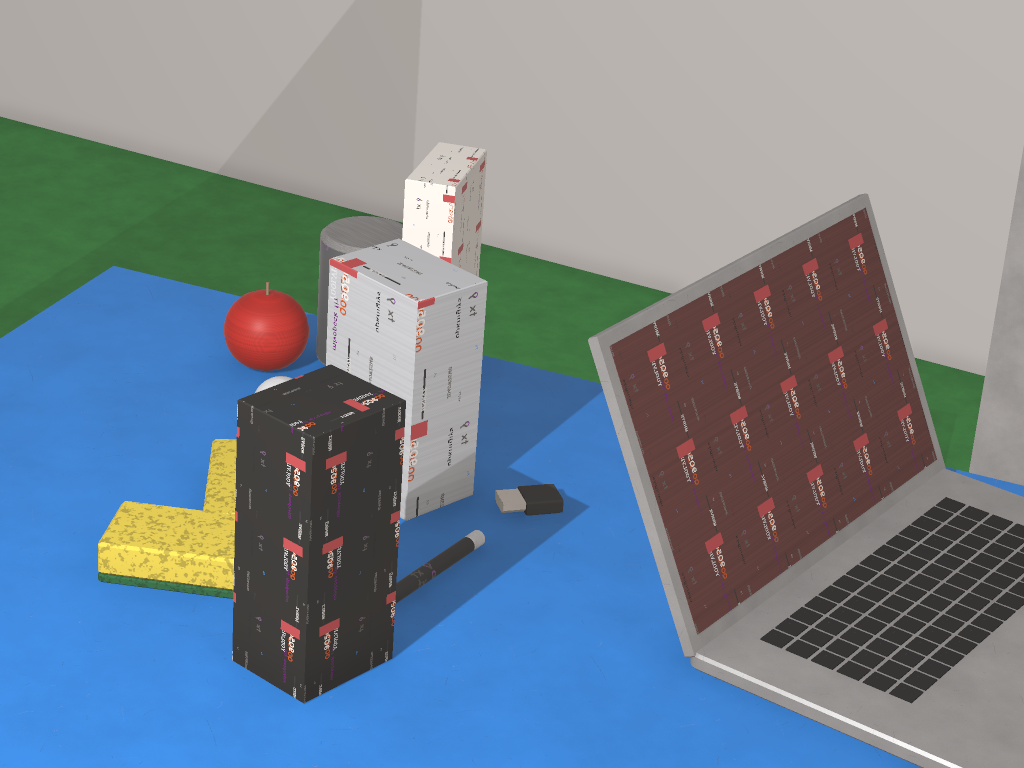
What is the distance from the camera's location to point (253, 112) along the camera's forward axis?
4.675 metres

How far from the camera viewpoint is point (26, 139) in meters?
4.867

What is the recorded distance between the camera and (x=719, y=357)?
1.625m

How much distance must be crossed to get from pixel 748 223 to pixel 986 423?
1297 millimetres

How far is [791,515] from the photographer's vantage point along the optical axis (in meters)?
1.666

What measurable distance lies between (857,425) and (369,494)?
0.424 metres

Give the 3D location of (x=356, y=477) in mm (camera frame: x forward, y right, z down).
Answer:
(1467, -94, 56)

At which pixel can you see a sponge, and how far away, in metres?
(169, 549), 1.605 metres

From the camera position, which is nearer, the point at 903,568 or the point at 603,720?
the point at 603,720

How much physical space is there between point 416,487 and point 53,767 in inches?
15.04

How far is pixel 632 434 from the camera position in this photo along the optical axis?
154.5 cm

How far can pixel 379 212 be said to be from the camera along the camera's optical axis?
4623 mm

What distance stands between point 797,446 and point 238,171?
3.180m

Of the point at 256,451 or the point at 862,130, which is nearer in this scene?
the point at 256,451

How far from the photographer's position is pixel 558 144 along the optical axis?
4.386 m

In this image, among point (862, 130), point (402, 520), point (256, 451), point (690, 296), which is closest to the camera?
point (256, 451)

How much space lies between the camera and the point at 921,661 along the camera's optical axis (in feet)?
5.170

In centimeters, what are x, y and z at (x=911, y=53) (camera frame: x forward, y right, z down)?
(401.1, 65.7, -54.3)
